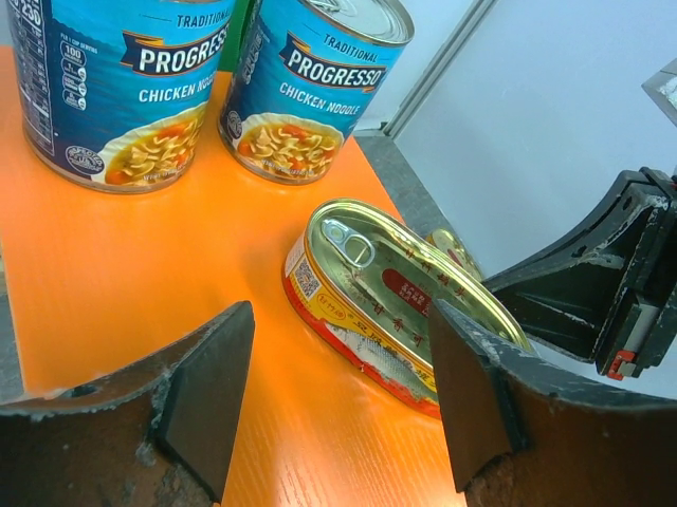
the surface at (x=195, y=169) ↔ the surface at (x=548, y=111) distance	75 centimeters
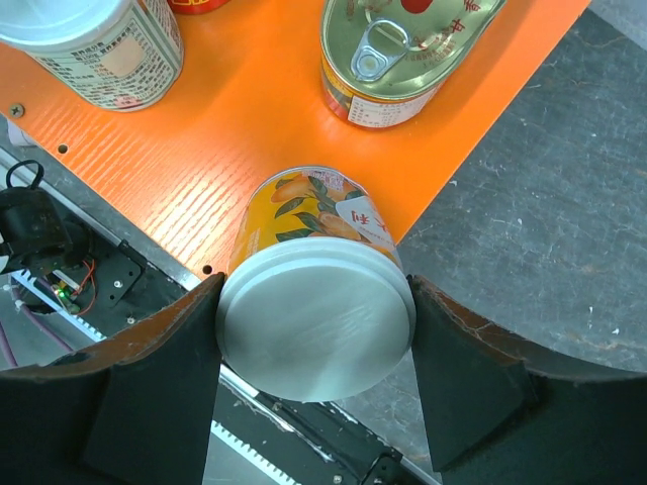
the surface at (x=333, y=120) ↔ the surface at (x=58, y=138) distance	15 centimeters
